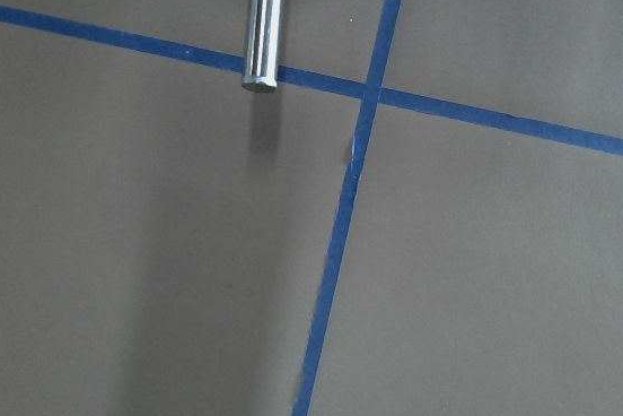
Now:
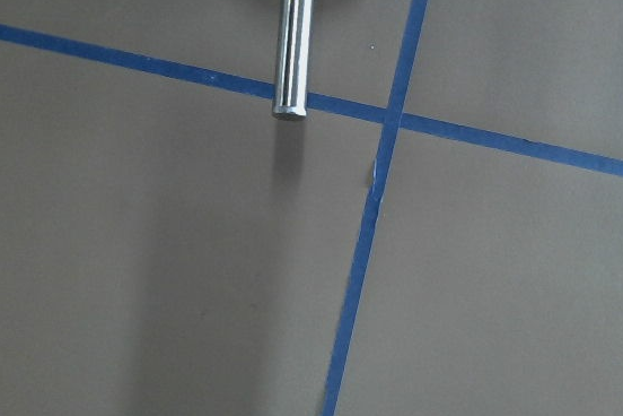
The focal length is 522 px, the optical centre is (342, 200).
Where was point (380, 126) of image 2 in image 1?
[359, 101]
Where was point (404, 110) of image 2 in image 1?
[383, 84]
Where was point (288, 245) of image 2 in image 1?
[264, 224]
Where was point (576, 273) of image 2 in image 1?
[561, 252]
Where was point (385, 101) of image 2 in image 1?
[364, 75]
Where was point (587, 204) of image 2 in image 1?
[573, 181]
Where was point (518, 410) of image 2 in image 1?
[501, 394]
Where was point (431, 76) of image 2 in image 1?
[411, 49]
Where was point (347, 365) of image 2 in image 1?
[325, 347]
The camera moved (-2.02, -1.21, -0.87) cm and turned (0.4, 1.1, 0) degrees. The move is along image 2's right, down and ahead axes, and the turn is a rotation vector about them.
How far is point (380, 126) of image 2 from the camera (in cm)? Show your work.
In image 1: (359, 101)
Lens distortion: small
Without the rotation = (359, 101) rotated by (-0.4, -1.1, 0) degrees = (349, 105)
Parallax in x = 349 - 380 = -31 px
Pixels from centre = 349 - 342 = 7 px
Depth = (focal length * move right - pixels from centre * move ahead) / parallax = (522 * (-2.02) - 7 * (-0.87)) / (-31) = (-1054.44 - (-6.09)) / (-31) = -1048.35 / (-31) = 33.8 cm
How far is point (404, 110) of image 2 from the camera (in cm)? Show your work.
In image 1: (383, 84)
Lens distortion: small
Without the rotation = (383, 84) rotated by (-0.4, -1.1, 0) degrees = (373, 88)
Parallax in x = 373 - 404 = -31 px
Pixels from centre = 373 - 342 = 31 px
Depth = (focal length * move right - pixels from centre * move ahead) / parallax = (522 * (-2.02) - 31 * (-0.87)) / (-31) = (-1054.44 - (-26.97)) / (-31) = -1027.47 / (-31) = 33.1 cm
